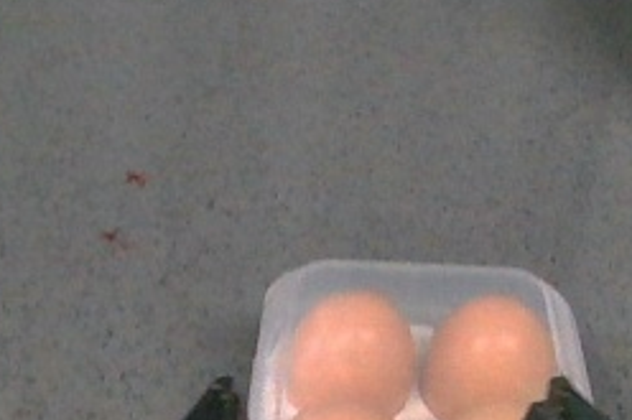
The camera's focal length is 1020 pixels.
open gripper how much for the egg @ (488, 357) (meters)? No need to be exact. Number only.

0.04

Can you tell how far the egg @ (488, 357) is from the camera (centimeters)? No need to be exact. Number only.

31

